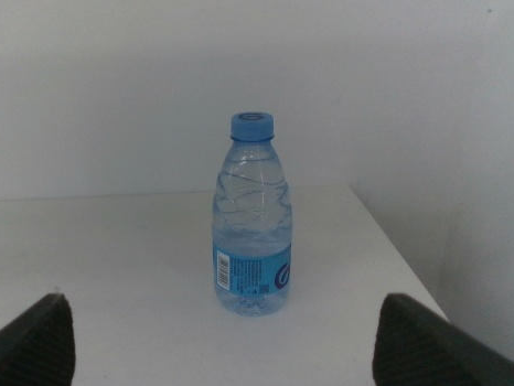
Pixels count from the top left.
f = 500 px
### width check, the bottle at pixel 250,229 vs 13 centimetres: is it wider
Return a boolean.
False

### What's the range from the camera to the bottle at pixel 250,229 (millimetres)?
392

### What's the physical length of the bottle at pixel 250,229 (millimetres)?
170

